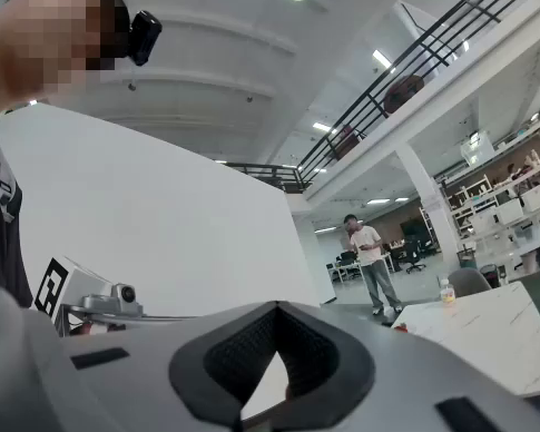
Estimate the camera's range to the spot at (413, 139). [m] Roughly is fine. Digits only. 1.89
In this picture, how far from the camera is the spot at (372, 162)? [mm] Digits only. 2481
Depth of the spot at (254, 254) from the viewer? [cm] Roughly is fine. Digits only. 131
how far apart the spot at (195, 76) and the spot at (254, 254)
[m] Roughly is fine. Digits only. 4.76
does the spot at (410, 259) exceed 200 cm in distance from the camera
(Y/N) Y
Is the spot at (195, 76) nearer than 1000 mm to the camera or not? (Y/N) N
